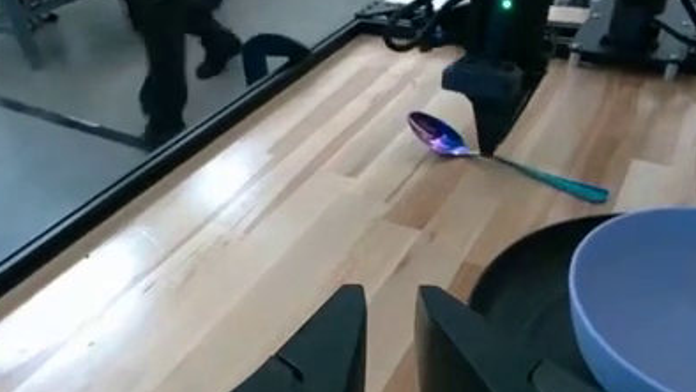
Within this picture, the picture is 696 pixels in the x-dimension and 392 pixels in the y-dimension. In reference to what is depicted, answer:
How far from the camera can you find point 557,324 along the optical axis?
0.367m

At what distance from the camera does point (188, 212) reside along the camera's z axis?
21.37 inches

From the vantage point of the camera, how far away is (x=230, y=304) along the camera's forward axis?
43.8 cm

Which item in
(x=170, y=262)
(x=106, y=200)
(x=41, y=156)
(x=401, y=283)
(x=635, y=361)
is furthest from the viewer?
(x=41, y=156)

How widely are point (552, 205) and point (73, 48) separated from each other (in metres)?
3.931

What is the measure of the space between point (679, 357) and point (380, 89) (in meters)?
0.473

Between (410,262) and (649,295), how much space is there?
0.172 m

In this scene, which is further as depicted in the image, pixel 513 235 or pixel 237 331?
pixel 513 235

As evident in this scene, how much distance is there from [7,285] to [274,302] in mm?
232

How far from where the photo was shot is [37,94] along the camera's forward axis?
3.221 metres

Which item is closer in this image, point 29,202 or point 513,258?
point 513,258

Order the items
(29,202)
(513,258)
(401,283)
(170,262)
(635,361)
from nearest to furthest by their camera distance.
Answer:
(635,361)
(513,258)
(401,283)
(170,262)
(29,202)

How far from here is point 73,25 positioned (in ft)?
13.535

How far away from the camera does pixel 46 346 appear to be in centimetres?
42.1

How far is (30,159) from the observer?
2.621 meters

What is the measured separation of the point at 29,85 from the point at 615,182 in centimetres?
356.6

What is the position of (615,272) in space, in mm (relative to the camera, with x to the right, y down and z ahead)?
(164, 47, 348)

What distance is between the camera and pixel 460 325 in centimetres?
8.6

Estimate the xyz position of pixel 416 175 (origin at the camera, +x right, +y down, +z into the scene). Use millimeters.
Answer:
(66, -19, 556)

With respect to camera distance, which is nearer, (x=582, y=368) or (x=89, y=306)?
(x=582, y=368)

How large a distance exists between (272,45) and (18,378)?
1.692 ft

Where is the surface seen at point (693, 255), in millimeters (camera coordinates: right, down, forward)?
(211, 36, 346)

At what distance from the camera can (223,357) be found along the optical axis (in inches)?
15.59
